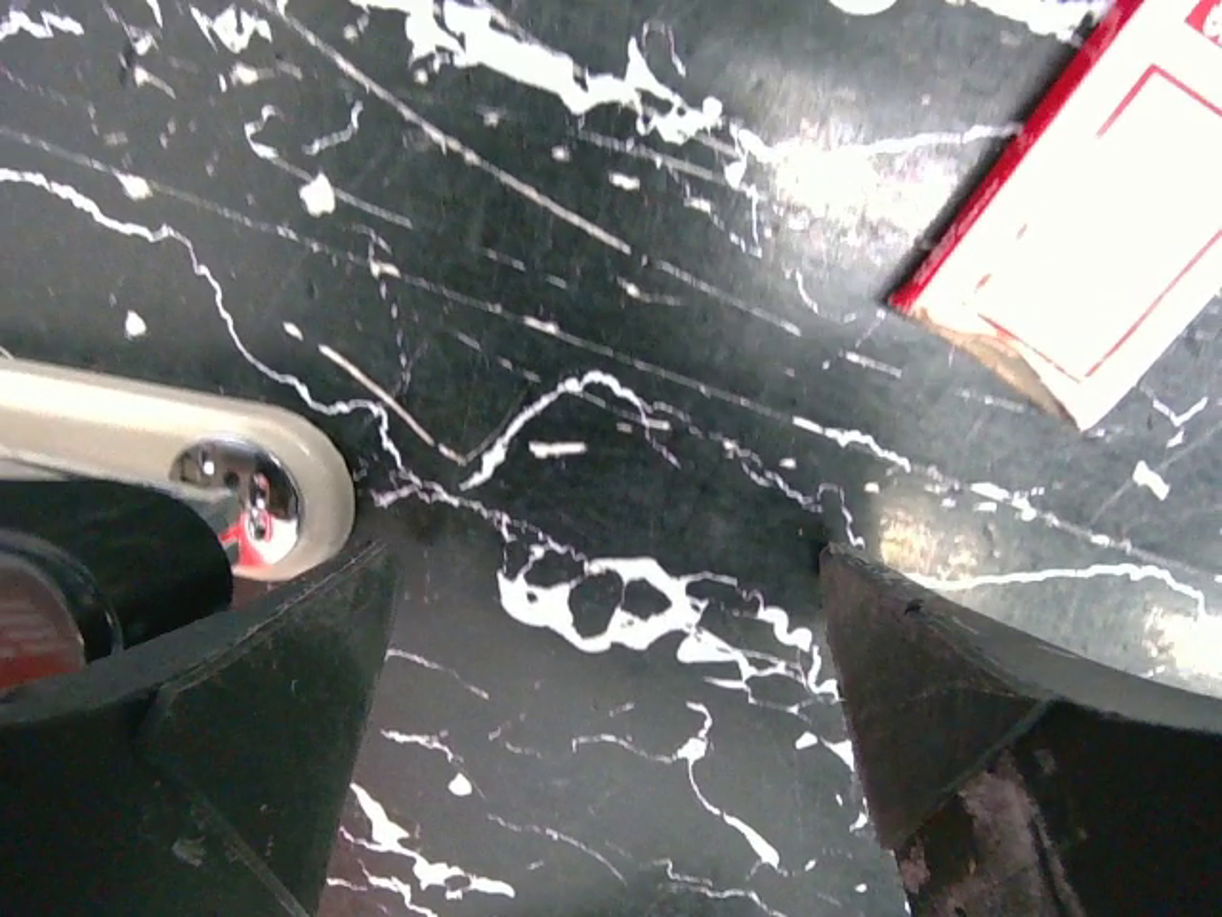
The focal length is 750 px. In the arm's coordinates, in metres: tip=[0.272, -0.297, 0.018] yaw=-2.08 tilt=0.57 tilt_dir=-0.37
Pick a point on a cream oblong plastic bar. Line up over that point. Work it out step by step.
Cream oblong plastic bar: pixel (69, 421)
Where the gripper would land: (607, 548)
Error right in the picture: about -0.111 m
Error up in the picture: about 0.025 m
Picture right, in the arm's axes = (cos(yaw), sin(yaw)) = (cos(-2.08), sin(-2.08)) = (-0.487, -0.873)
Picture up, in the arm's axes = (-sin(yaw), cos(yaw)) = (0.873, -0.487)
Move = error right * picture right + error up * picture up = -0.111 * (-0.487, -0.873) + 0.025 * (0.873, -0.487) = (0.076, 0.085) m
Goal = tip + move = (0.272, -0.297) + (0.076, 0.085) = (0.348, -0.212) m
Length of the move = sqrt(0.076^2 + 0.085^2) = 0.114 m
Lined up already (within 0.02 m)? 0.114 >= 0.02, so no
